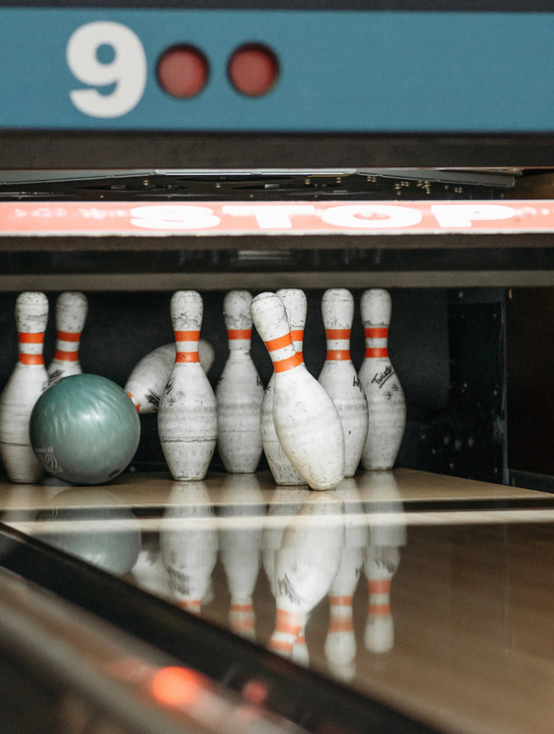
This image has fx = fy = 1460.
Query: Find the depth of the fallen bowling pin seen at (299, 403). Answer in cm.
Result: 271.7
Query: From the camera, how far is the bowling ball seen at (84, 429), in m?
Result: 2.747
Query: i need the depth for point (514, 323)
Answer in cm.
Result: 307.2
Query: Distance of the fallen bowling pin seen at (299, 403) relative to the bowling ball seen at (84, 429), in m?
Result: 0.409
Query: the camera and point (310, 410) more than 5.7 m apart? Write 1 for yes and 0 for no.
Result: 0
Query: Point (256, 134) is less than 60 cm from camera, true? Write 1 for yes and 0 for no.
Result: 0
